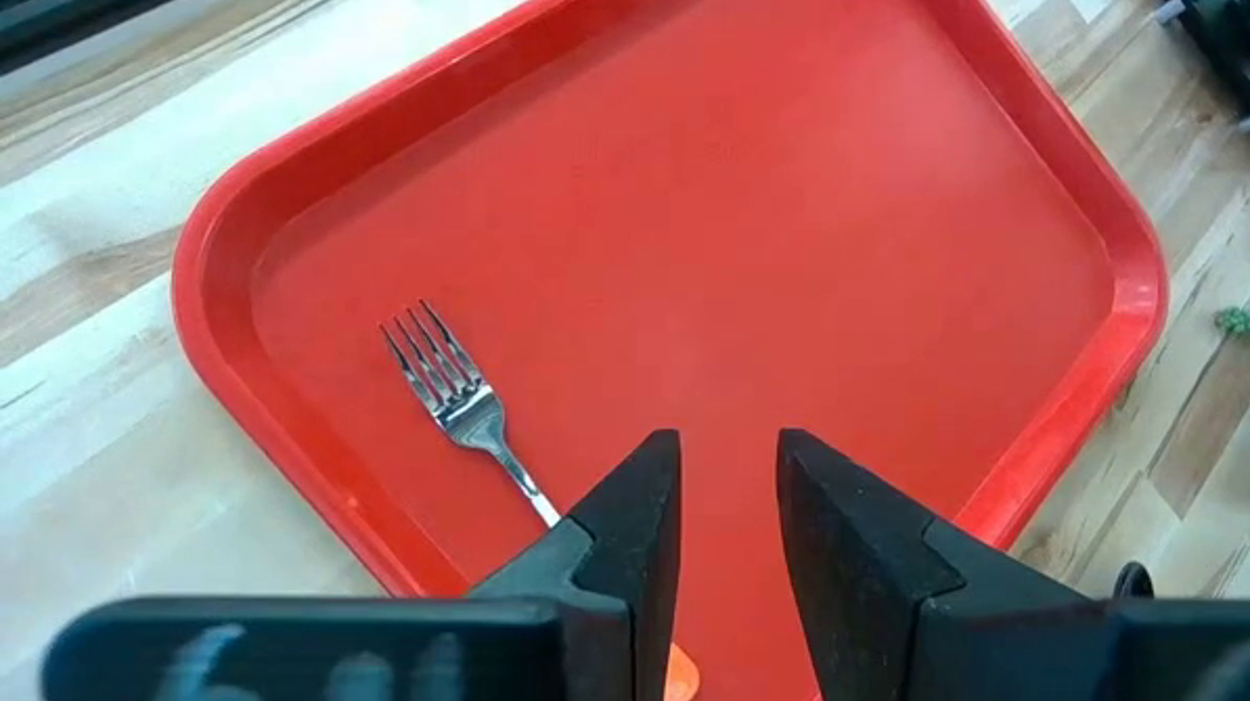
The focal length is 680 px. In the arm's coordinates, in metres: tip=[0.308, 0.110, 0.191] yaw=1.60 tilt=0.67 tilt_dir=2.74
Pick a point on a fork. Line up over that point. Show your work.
Fork: pixel (444, 377)
Going straight down, the gripper lands at: (553, 498)
Error right in the image ≈ -0.049 m
Error up in the image ≈ 0.048 m
Image right, in the arm's axes = (cos(yaw), sin(yaw)) = (cos(1.60), sin(1.60)) = (-0.029, 1.000)
Image up, in the arm's axes = (-sin(yaw), cos(yaw)) = (-1.000, -0.029)
Move = error right × image right + error up × image up = -0.049 × (-0.029, 1.000) + 0.048 × (-1.000, -0.029) = (-0.047, -0.050) m
Goal = tip + move = (0.308, 0.110) + (-0.047, -0.050) = (0.261, 0.060) m
Distance to move = √((-0.047)² + (-0.050)²) = 0.069 m
Already lined up (within 0.02 m)? 0.069 ≥ 0.02, so no
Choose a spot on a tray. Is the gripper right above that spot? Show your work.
Tray: pixel (750, 210)
Going straight down, the gripper lands at: (553, 498)
Error right in the image ≈ 0.094 m
Error up in the image ≈ 0.146 m
Image right, in the arm's axes = (cos(yaw), sin(yaw)) = (cos(1.60), sin(1.60)) = (-0.029, 1.000)
Image up, in the arm's axes = (-sin(yaw), cos(yaw)) = (-1.000, -0.029)
Move = error right × image right + error up × image up = 0.094 × (-0.029, 1.000) + 0.146 × (-1.000, -0.029) = (-0.149, 0.090) m
Goal = tip + move = (0.308, 0.110) + (-0.149, 0.090) = (0.159, 0.200) m
Distance to move = √((-0.149)² + 0.090²) = 0.174 m
Lined up (within 0.02 m)? 0.174 ≥ 0.02, so no
